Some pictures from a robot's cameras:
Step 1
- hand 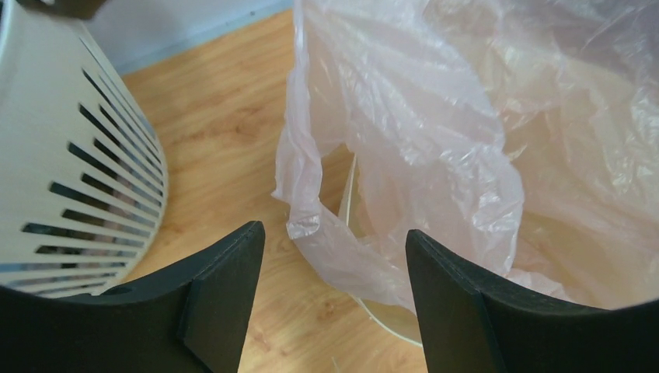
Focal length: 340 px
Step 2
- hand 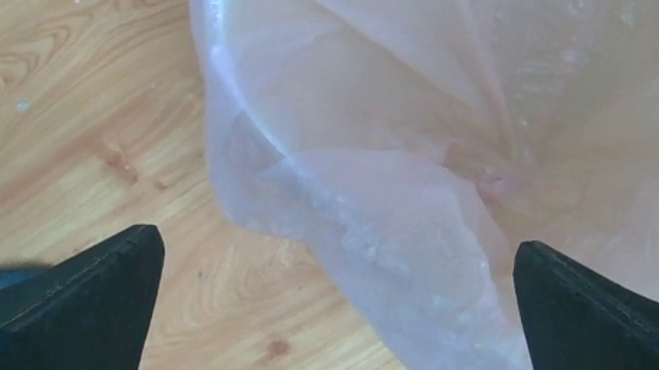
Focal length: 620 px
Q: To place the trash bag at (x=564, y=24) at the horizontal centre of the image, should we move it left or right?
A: left
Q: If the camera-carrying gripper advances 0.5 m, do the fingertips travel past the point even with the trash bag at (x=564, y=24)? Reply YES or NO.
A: YES
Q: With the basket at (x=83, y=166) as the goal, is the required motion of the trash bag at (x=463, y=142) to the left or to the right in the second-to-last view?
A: left
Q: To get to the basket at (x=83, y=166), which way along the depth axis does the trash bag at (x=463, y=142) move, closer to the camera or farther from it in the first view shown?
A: farther
